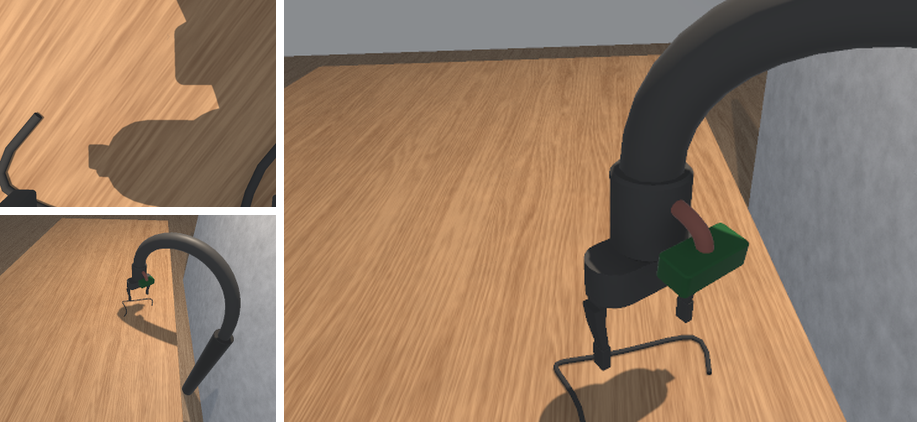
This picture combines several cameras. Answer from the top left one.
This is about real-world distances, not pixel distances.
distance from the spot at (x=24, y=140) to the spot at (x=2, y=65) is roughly 5.1cm
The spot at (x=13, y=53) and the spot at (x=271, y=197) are 19.5cm apart.
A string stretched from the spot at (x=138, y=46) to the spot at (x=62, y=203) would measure 11.7cm.
